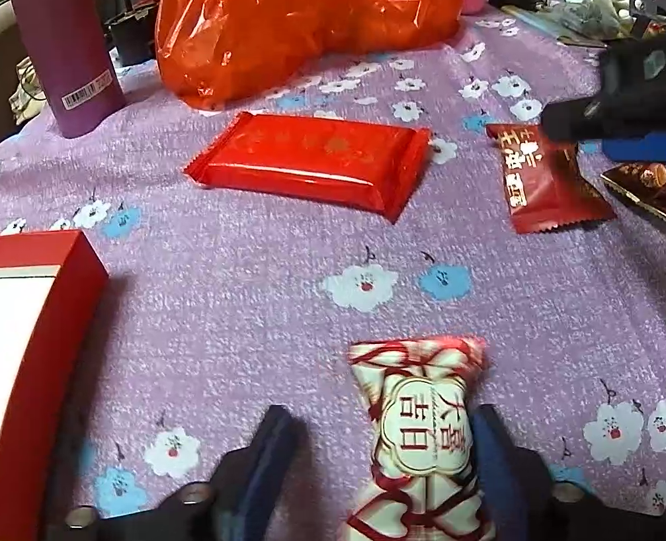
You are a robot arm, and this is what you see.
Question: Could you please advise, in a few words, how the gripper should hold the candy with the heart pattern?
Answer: Gently, by its middle

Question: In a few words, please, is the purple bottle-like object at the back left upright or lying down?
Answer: It is standing upright

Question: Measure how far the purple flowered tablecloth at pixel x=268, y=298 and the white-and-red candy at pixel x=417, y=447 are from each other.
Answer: 0.079 meters

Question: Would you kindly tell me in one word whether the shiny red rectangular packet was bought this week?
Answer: Unknown

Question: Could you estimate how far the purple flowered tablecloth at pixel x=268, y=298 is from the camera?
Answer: 0.156 meters

